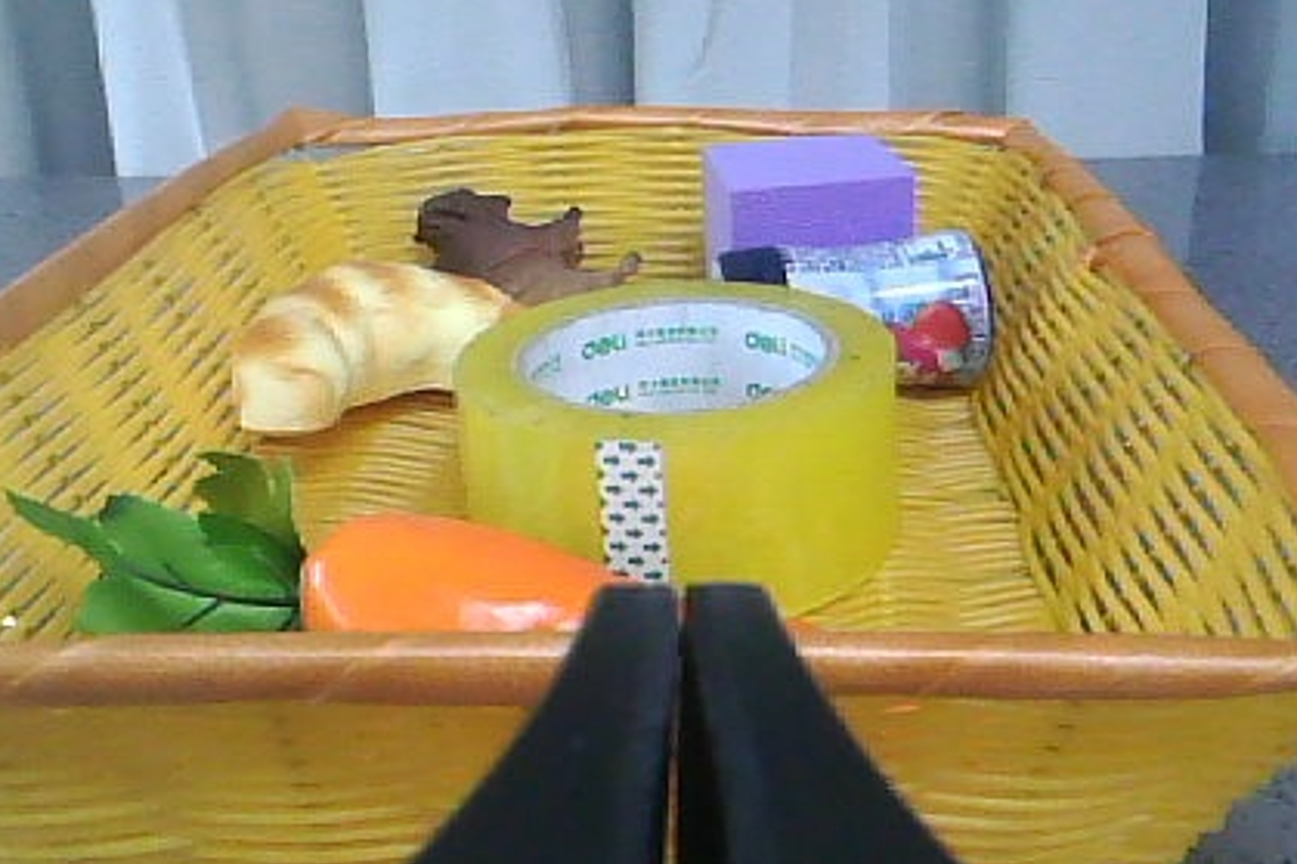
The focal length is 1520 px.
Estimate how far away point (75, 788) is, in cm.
23.1
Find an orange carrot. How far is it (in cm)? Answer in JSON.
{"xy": [456, 574], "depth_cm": 29.8}
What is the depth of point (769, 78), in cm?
73.4
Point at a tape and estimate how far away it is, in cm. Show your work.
Position in the image: (679, 438)
Edges: (464, 424), (896, 460)
Span in pixels = sqrt((896 - 464)^2 + (460 - 424)^2) = 433 px
Physical span ≈ 10.2 cm
Depth = focal length * physical span / span in pixels = 1520 * 10.2 / 433 = 35.8 cm
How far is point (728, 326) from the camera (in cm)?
41.2
